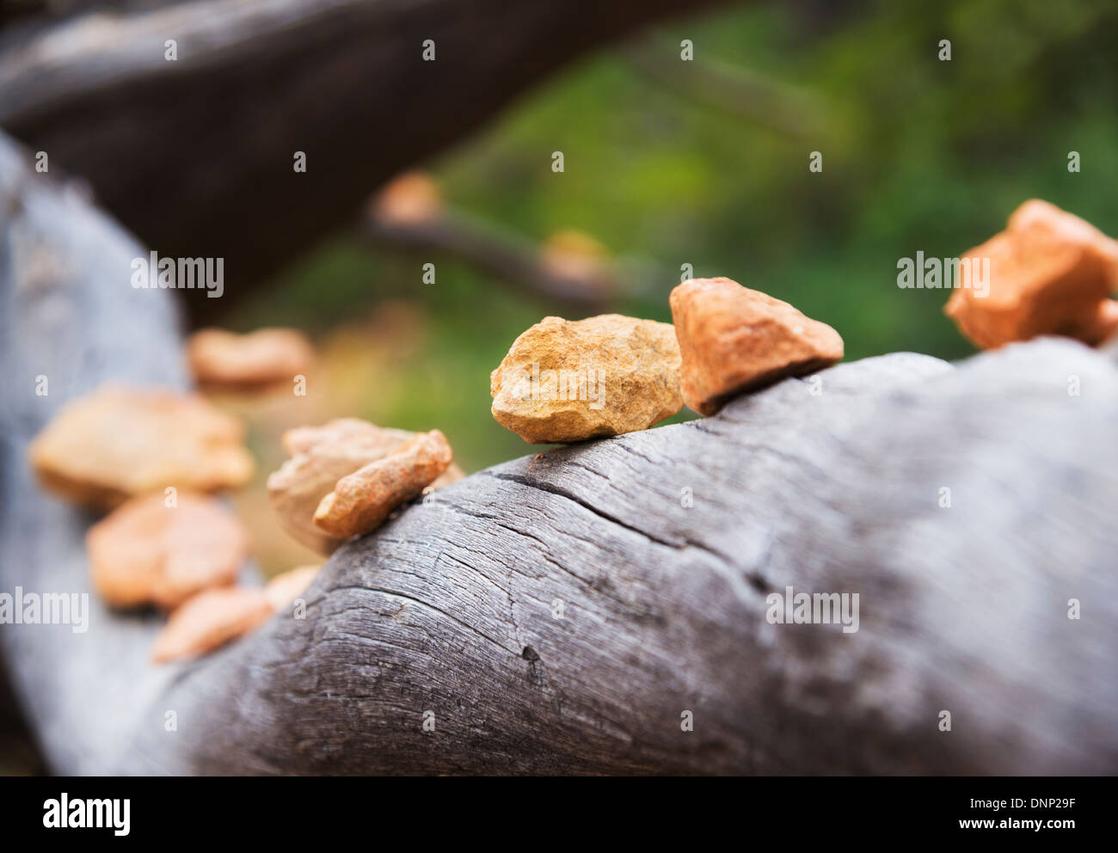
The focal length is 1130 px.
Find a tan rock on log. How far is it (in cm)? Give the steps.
Pixel: (138, 447)
Opposite edges: (29, 451), (242, 443)
Size in pixels = sqrt((242 - 29)^2 + (451 - 443)^2) = 213 px
Actual size: about 6.0 cm
Depth = focal length * actual size / size in pixels = 1130 * 6.0 / 213 = 31.8 cm
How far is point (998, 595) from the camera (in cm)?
15.5
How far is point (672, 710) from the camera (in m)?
0.178
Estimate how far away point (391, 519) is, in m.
0.221
